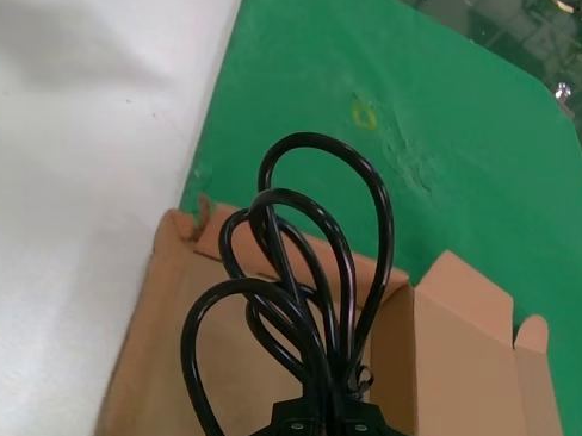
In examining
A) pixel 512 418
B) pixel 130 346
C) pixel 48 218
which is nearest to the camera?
pixel 130 346

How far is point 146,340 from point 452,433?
0.239 meters

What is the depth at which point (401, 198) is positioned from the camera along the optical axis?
508 millimetres

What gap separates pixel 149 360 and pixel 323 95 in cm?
35.3

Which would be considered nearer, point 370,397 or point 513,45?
point 370,397

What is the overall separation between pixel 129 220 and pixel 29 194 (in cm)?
7.3

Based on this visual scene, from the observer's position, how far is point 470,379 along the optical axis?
39.7 cm

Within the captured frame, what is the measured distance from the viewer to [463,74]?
707mm

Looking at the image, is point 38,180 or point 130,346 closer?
point 130,346

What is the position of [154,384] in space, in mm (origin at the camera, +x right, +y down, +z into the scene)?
(-91, 111, 308)

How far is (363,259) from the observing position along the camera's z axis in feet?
1.226

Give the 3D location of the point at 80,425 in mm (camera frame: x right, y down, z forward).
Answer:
(-131, 129, 285)

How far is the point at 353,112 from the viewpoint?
54.6 cm

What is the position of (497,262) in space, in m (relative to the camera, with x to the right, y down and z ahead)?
(0.237, 0.052, 0.533)

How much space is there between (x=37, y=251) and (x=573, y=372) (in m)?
0.536

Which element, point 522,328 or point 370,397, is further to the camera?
point 522,328

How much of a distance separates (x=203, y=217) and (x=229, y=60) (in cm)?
22.5

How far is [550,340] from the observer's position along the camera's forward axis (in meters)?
0.511

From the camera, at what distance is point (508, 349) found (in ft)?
1.534

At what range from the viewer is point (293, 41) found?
0.565 meters

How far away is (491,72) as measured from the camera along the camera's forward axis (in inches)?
29.68

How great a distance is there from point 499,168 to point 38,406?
58.6 cm

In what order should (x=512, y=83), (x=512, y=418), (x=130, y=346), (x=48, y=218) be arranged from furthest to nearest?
(x=512, y=83)
(x=512, y=418)
(x=48, y=218)
(x=130, y=346)
